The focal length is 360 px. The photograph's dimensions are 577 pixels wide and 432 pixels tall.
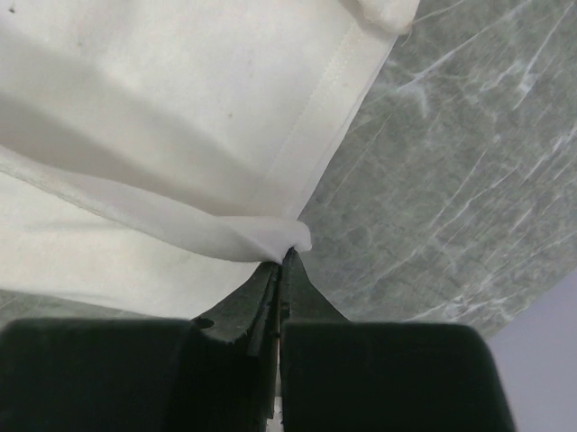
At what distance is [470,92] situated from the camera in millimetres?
181

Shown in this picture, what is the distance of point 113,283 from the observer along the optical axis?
6.38 inches

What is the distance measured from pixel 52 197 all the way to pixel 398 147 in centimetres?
15.7

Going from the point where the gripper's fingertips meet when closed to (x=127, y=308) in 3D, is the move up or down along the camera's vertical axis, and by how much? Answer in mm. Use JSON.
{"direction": "down", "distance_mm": 27}

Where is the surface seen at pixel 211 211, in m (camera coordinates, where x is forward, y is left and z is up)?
(0.164, 0.039, 0.001)

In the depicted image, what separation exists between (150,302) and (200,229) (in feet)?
0.168

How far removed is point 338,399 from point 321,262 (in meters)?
0.174

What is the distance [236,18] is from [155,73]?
0.036 meters

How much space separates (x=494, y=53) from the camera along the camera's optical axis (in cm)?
17.5

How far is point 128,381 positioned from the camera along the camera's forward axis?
31 millimetres

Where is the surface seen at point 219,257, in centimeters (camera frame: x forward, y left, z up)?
(16.6, 3.6, -2.0)

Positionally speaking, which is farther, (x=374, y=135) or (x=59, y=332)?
(x=374, y=135)

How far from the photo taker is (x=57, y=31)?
0.114m

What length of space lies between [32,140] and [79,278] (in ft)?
0.204

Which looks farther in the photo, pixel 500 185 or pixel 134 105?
pixel 500 185

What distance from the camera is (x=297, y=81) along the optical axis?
149mm

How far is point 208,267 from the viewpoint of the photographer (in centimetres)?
17.4

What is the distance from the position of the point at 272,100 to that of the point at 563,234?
262mm

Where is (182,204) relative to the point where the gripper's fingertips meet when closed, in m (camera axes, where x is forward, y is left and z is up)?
(0.006, 0.044, 0.023)

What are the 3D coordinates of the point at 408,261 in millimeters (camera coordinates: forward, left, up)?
(229, -73, -31)

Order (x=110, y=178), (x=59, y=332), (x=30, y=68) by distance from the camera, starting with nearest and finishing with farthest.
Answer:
(x=59, y=332) → (x=30, y=68) → (x=110, y=178)

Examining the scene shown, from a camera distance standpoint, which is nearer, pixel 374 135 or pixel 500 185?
pixel 374 135

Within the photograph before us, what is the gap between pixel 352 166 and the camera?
179 millimetres

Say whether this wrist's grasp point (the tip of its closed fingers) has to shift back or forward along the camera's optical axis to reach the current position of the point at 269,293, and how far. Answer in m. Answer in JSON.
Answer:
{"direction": "back", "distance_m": 0.052}

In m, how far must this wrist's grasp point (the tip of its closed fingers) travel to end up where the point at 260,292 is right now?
0.053

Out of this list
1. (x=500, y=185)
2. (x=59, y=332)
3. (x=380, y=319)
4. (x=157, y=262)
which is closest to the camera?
(x=59, y=332)

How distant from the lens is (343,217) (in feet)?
0.634
